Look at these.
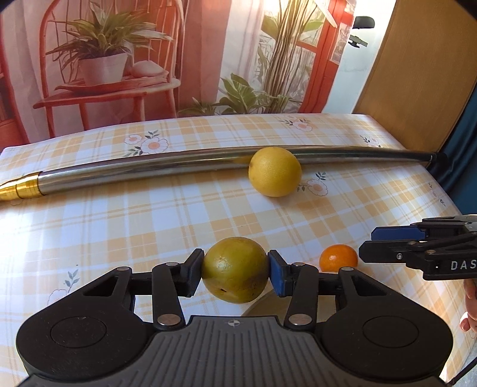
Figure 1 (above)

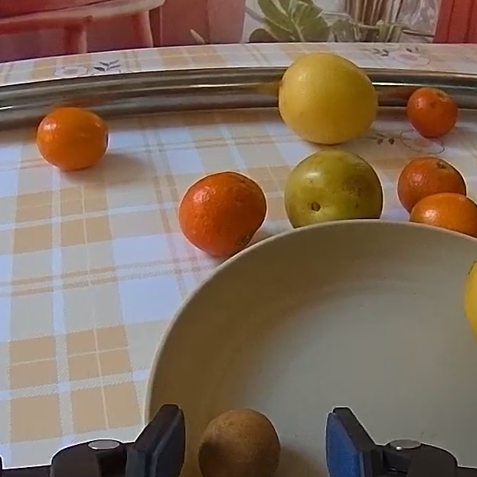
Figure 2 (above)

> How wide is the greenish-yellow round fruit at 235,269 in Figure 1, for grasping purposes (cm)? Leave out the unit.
4.1
